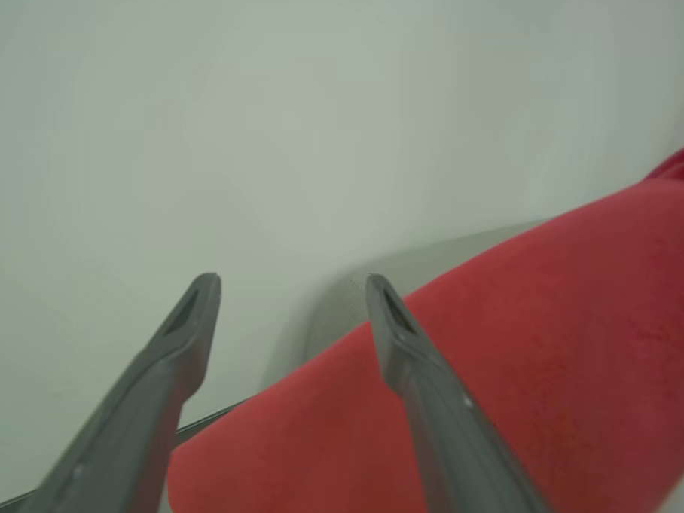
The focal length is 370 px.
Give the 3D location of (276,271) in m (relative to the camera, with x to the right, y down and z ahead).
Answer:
(-0.107, 0.025, 0.593)

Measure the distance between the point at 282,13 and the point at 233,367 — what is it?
1.752 ft

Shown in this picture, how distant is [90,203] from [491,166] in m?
0.84

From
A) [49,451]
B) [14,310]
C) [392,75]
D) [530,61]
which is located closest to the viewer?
[14,310]

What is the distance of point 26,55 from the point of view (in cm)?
27.9

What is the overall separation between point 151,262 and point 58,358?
16.4 cm

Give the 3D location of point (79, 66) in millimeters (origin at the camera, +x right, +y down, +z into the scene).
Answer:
(-243, -179, 310)

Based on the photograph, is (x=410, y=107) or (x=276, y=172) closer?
(x=276, y=172)

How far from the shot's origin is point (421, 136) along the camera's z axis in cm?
69.2

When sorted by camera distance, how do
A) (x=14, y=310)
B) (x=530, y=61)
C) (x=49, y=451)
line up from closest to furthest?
1. (x=14, y=310)
2. (x=49, y=451)
3. (x=530, y=61)

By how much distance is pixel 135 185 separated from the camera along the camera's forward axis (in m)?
0.39

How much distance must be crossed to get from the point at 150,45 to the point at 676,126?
1871mm

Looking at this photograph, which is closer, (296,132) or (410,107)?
(296,132)

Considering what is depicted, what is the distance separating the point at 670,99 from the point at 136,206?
184.9 centimetres

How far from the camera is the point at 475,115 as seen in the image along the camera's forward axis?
774 millimetres

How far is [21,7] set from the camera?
0.870 feet

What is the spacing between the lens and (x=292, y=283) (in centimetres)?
63.1

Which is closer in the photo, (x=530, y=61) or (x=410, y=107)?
(x=410, y=107)

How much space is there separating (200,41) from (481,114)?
595 millimetres

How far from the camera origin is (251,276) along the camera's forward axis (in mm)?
560

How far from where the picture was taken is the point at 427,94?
655 mm

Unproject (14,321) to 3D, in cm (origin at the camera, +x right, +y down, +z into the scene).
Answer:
(-36.0, 7.1, 34.7)

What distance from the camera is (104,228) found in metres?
0.38
